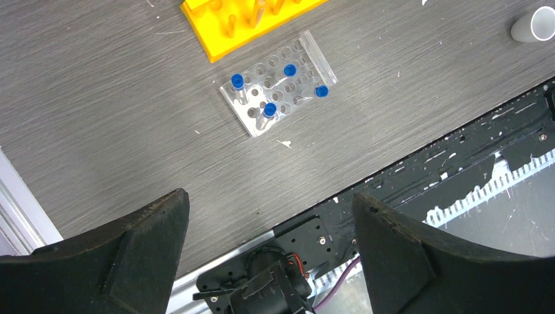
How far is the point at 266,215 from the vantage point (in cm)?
42.3

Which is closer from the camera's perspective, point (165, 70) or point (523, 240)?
point (165, 70)

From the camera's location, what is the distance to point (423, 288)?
0.08 meters

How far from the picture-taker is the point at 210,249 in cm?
41.6

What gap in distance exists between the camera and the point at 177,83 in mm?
380

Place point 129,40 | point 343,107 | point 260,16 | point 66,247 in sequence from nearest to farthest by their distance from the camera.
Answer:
point 66,247, point 260,16, point 129,40, point 343,107

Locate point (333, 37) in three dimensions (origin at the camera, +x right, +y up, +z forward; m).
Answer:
(0.076, 0.163, 0.405)

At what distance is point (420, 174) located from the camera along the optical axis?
0.45 metres

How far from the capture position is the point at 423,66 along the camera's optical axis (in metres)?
0.43

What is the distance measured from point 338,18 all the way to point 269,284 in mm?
346

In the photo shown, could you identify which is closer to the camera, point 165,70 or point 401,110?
point 165,70

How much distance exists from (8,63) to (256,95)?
0.970ft

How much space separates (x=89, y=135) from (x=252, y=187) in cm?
21.9

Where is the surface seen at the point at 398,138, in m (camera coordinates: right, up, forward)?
(0.179, 0.027, 0.441)

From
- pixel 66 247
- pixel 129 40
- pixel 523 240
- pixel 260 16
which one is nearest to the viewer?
pixel 66 247

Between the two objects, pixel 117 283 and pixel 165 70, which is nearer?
pixel 117 283

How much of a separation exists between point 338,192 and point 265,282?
18.4 cm

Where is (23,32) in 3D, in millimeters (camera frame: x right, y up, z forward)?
(-299, 146, 343)

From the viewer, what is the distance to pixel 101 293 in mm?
74

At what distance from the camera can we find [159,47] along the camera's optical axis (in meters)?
0.37

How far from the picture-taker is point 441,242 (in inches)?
3.15

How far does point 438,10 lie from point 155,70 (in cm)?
40.0

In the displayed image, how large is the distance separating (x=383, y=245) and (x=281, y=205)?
0.32 metres
